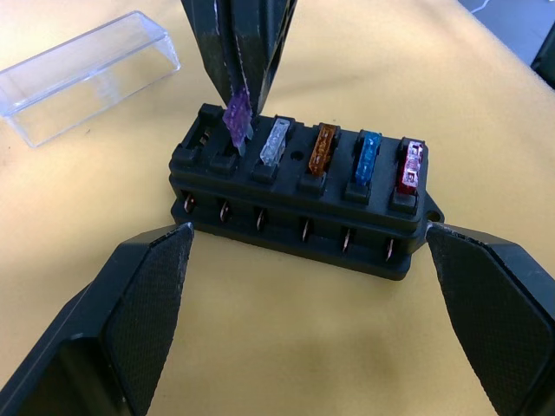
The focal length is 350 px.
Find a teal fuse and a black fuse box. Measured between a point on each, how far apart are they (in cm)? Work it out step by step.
Teal fuse: pixel (373, 139), depth ~ 12.7 cm
Black fuse box: pixel (332, 220), depth ~ 12.0 cm
Difference in the image plane ~ 3.4 cm
Depth difference = 12.7 - 12.0 = 0.7 cm
Distance = sqrt(difference in the image plane**2 + depth difference**2) = sqrt(3.4**2 + 0.7**2) = 3.5 cm
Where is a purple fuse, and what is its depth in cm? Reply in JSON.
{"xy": [238, 116], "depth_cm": 11.4}
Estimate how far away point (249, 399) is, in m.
0.106
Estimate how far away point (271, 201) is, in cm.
12.5
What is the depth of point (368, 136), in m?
0.128
